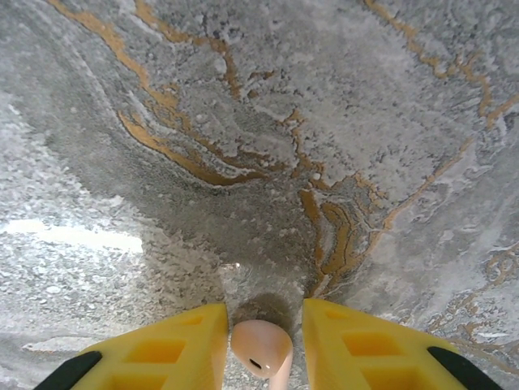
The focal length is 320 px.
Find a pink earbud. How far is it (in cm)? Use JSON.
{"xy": [261, 349], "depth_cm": 8.6}
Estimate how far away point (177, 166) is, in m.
0.073
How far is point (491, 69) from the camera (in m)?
0.069
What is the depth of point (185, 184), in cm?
7.5
